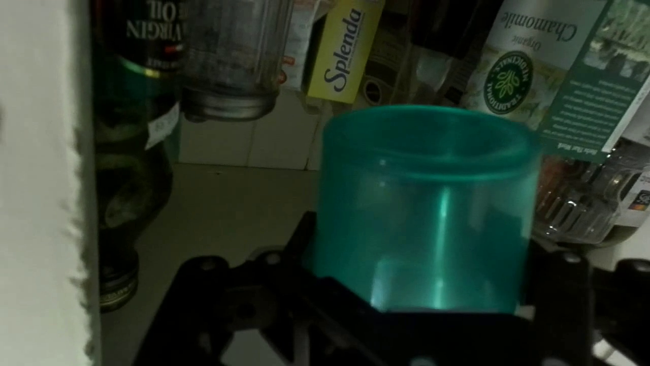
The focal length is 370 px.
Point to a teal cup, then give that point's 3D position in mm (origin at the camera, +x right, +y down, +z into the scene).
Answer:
(407, 218), at (25, 11, 115)

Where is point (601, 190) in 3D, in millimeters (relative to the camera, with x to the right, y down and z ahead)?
(198, 4, 271)

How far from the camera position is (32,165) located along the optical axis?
0.244 feet

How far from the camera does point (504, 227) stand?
11.8cm

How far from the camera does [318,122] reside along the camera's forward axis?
466mm

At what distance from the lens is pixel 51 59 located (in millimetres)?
66

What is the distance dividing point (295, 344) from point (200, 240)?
26.3 centimetres

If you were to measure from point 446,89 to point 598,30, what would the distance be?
13.0 cm

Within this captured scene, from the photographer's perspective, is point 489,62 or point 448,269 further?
point 489,62

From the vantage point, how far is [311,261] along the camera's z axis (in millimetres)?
144

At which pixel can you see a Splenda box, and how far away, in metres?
(347, 51), 0.325 metres

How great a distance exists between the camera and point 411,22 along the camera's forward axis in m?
0.316

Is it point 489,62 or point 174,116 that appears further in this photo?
point 489,62

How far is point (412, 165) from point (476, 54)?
21.4 centimetres

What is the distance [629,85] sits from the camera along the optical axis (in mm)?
217

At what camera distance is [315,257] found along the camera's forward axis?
14.1 cm

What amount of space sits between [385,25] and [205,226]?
255 millimetres

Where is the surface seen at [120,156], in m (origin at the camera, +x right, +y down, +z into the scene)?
(-0.083, -0.011, 0.149)

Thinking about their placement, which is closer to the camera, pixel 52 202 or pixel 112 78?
pixel 52 202
